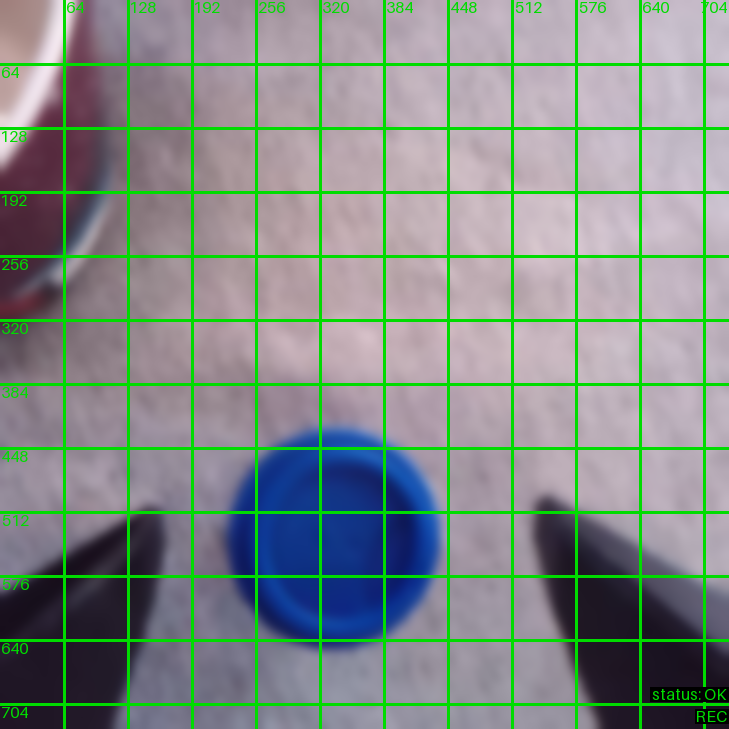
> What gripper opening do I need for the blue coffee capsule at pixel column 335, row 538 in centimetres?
3.6 centimetres.
